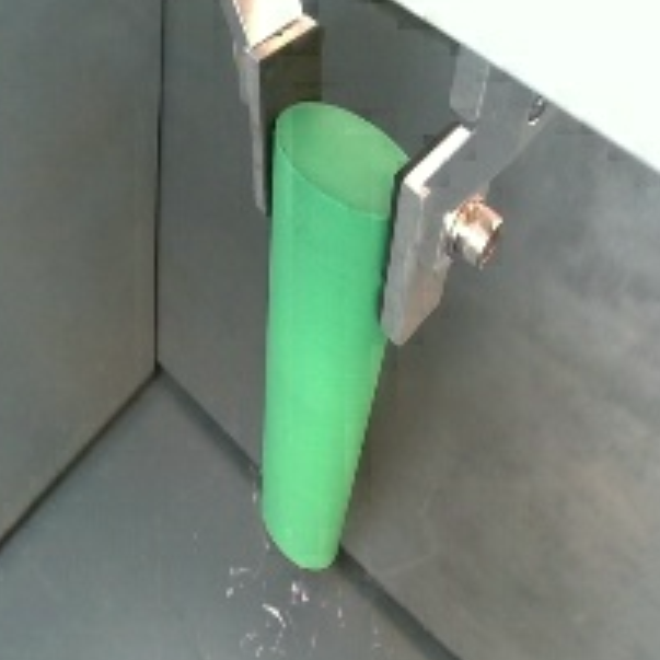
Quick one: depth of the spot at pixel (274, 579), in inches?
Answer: 10.7 in.
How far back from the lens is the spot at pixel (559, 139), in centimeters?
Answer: 24.3 cm.
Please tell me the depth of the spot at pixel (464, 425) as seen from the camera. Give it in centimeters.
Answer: 25.2 cm.
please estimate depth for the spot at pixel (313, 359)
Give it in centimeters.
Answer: 16.1 cm.
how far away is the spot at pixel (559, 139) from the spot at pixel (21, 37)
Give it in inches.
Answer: 11.1 in.
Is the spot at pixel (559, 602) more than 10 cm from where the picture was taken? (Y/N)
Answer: Y.
